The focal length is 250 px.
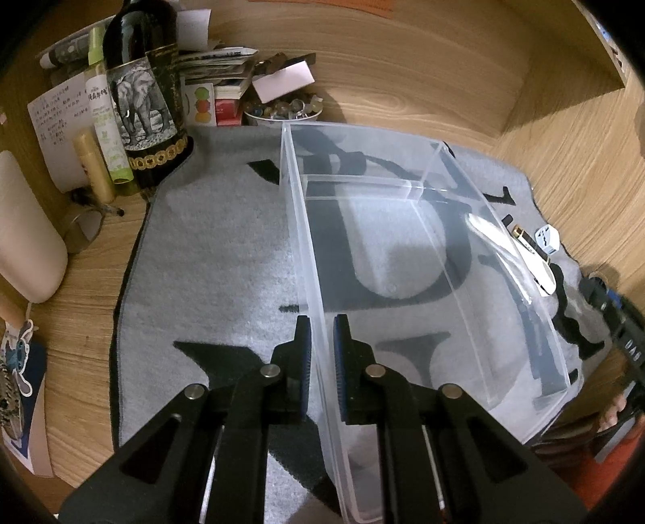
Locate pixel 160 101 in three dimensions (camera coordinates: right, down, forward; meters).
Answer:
(-0.134, -0.132, 0.139)

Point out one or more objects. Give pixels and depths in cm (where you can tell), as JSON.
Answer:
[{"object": "clear bin", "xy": [403, 250]}, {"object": "grey mat", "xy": [210, 258], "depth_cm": 17.9}]

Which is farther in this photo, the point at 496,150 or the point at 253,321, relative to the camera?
the point at 496,150

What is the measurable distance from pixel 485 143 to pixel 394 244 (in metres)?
0.437

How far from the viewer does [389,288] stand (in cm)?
19.2

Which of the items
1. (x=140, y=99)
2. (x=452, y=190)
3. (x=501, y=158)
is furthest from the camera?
(x=501, y=158)

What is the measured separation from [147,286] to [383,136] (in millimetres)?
235

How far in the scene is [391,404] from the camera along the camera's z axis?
0.199 feet

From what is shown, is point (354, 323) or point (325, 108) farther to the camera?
point (325, 108)

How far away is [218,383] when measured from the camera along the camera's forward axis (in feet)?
0.431

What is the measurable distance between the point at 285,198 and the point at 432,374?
0.187m

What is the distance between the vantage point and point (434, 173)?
0.229m

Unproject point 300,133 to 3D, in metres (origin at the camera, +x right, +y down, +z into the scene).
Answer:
(-0.019, -0.106, 0.186)

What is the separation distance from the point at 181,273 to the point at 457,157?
426mm

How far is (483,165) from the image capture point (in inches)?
14.01

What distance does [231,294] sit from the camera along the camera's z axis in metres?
0.167

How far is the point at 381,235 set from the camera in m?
0.222

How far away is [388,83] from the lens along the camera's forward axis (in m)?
0.317
